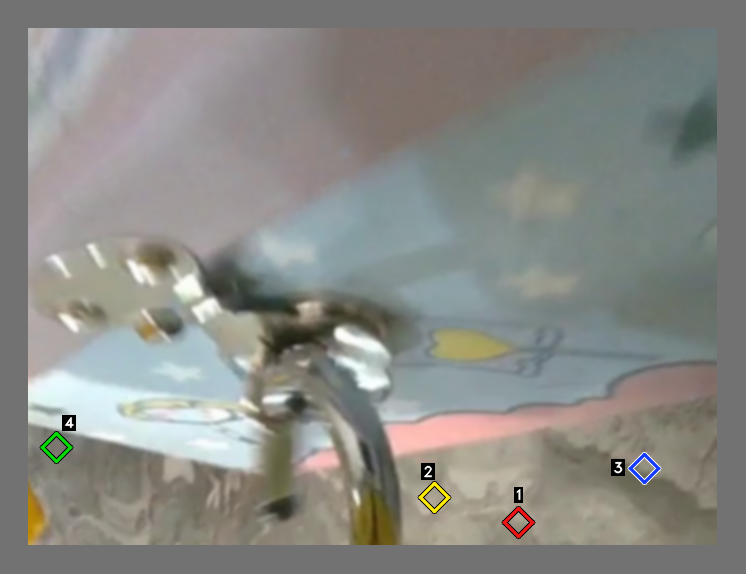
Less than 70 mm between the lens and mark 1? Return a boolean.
False
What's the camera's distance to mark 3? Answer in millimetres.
131 mm.
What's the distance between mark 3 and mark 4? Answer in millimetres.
283 mm.
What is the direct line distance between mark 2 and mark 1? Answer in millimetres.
23 mm.
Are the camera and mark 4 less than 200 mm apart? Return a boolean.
False
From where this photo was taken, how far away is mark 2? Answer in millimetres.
167 mm.
